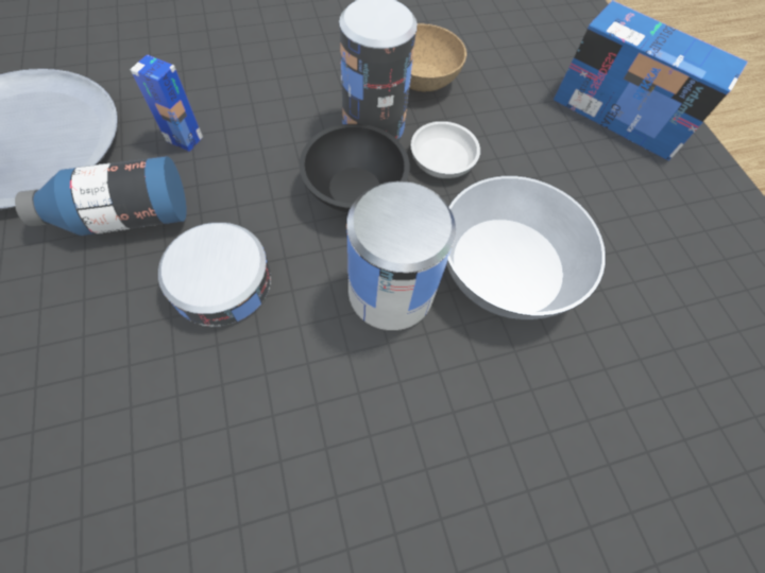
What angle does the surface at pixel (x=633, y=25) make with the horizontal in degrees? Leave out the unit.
0

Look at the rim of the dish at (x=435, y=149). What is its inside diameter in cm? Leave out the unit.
6.5

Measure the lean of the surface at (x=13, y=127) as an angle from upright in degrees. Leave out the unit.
90

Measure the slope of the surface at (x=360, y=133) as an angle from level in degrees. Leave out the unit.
70

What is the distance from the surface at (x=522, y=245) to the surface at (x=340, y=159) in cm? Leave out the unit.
19.6

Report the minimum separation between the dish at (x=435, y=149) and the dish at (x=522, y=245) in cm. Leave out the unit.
4.2

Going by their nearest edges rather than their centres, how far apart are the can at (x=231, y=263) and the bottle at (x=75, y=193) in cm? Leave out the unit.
2.2

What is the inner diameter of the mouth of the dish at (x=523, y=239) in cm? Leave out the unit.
13.2

